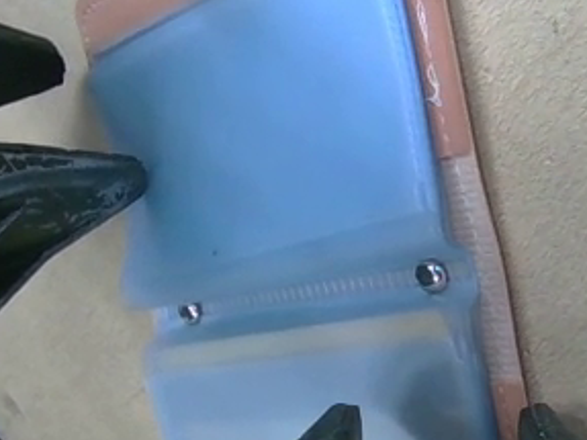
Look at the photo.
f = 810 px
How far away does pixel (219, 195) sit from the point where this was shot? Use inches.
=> Close to 7.3 in.
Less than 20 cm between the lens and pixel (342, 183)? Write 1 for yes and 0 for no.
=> 1
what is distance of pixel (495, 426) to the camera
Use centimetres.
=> The depth is 14.7 cm.
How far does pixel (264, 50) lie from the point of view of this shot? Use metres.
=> Depth: 0.172 m.
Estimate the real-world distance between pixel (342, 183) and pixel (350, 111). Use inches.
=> Just about 0.5 in.
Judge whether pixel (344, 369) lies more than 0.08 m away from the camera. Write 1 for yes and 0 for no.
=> 1
